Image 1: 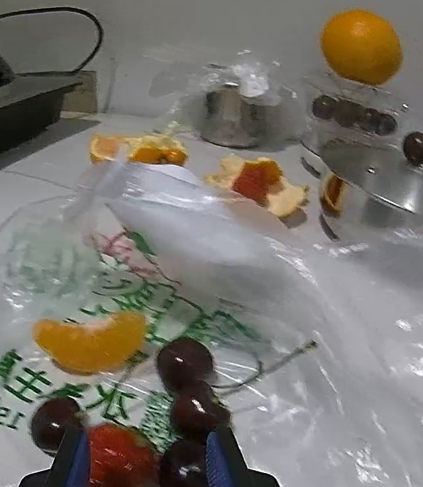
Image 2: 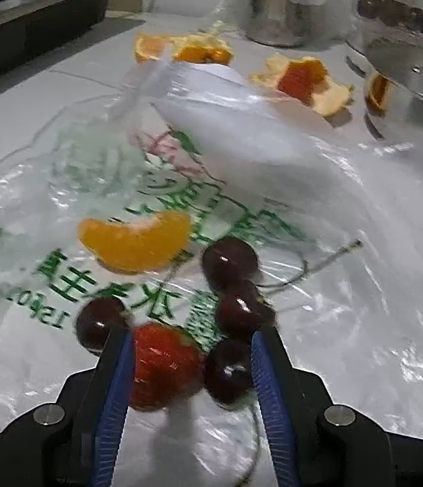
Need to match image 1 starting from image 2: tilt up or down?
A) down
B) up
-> B) up
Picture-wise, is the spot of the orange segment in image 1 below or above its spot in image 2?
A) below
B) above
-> A) below
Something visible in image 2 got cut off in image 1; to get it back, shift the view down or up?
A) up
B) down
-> B) down
